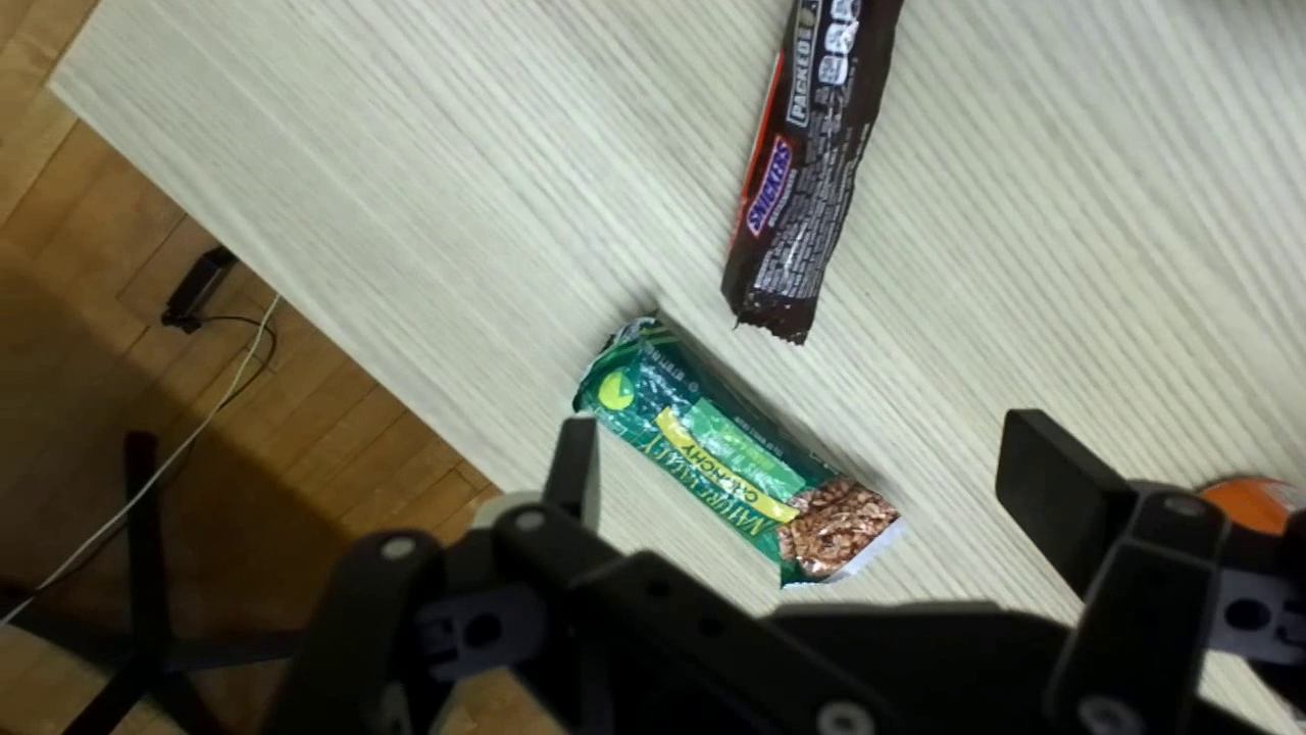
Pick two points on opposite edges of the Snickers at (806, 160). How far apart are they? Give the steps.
True size ≈ 3.5 cm
Edges: (754, 147), (856, 174)
Size in pixels = √((856 - 754)² + (174 - 147)²) = 106 px
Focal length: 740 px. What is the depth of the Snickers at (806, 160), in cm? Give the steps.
Depth = focal length · true size / size in pixels = 740 · 3.5 / 106 = 24.4 cm
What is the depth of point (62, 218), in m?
1.061
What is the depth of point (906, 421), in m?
0.291
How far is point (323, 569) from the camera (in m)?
1.291
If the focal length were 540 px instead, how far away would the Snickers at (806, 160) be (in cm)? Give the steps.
Depth = focal length · true size / size in pixels = 540 · 3.5 / 106 = 17.8 cm
